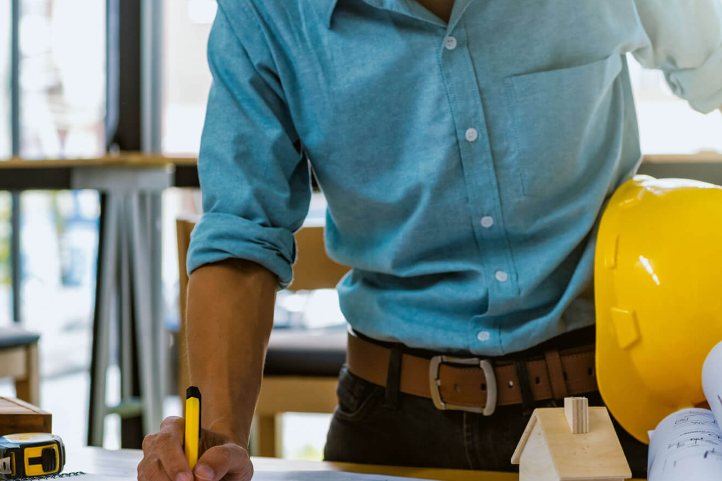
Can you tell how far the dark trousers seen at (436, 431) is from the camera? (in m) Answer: 1.836
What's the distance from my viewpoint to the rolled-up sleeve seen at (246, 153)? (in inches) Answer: 68.6
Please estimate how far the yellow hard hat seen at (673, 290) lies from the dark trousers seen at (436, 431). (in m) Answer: 0.394
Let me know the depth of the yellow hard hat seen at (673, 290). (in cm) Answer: 156.8
